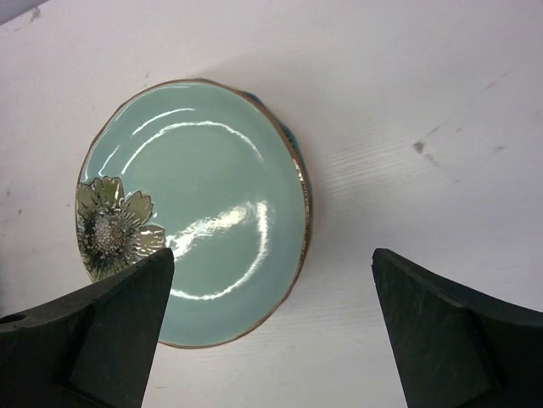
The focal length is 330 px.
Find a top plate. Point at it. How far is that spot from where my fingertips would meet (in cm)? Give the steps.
Where the fingertips would meet: at (271, 258), depth: about 14.9 cm
Top plate: at (204, 204), depth: about 25.8 cm
Forward = object depth - fingertip depth = 25.8 - 14.9 = 10.9 cm
Right of the fingertips: about -5.3 cm
Down from the fingertips: about -2.5 cm
Straight-line distance = sqrt(forward^2 + right^2 + down^2) = sqrt(10.9^2 + (-5.3)^2 + (-2.5)^2) = 12.4 cm
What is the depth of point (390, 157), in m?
0.272
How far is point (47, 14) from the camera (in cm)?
35.2
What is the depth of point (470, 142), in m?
0.256
